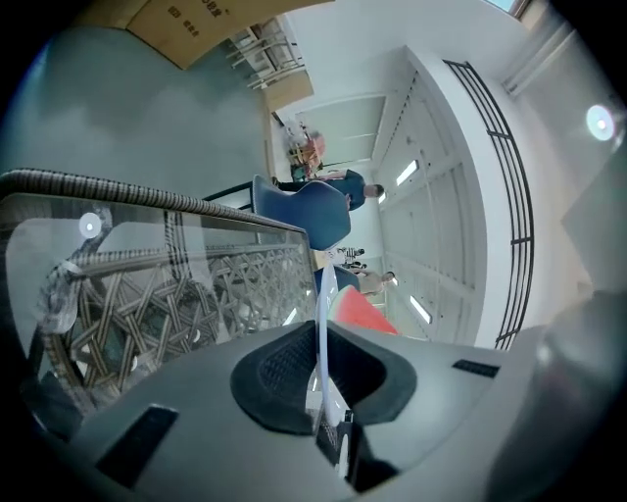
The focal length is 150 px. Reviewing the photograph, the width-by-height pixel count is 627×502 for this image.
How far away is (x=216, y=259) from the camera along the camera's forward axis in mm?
166

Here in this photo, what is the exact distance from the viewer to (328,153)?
4758mm

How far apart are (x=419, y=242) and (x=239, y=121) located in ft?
14.111

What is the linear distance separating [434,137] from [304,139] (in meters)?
2.987

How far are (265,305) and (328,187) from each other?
903mm

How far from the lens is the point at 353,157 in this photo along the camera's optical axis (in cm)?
523.1

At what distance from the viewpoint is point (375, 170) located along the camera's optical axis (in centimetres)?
578.4

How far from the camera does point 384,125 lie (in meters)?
3.316

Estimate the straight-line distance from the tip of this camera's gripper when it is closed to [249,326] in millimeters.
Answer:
156

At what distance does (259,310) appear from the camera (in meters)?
0.234

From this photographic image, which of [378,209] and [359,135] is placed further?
[378,209]

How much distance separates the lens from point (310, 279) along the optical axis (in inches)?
20.95

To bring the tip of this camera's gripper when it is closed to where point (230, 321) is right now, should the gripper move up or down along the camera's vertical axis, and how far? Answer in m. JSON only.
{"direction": "down", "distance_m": 0.041}

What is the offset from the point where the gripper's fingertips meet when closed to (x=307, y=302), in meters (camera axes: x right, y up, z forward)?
(-0.035, -0.121, 0.360)

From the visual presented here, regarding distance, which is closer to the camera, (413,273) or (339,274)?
(339,274)

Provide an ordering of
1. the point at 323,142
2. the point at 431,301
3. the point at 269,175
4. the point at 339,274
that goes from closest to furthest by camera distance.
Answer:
the point at 339,274, the point at 269,175, the point at 431,301, the point at 323,142

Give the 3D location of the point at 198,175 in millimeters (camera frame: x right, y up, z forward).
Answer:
(-760, 485, 756)

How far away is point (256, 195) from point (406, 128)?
13.792ft

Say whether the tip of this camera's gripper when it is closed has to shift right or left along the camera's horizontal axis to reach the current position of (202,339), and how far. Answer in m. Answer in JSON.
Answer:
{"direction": "left", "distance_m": 0.130}

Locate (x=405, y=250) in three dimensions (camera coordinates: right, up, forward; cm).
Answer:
(289.1, -3.2, 435.7)

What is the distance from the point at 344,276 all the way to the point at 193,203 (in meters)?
1.045

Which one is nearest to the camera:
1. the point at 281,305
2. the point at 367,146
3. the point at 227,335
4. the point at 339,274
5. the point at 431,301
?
the point at 227,335

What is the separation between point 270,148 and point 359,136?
11.244ft

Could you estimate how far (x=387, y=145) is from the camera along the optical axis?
13.967 feet

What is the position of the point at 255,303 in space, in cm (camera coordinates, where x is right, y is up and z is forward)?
(-10.0, -9.0, 22.8)

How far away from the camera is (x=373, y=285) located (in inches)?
110.55

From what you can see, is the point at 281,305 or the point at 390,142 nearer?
the point at 281,305
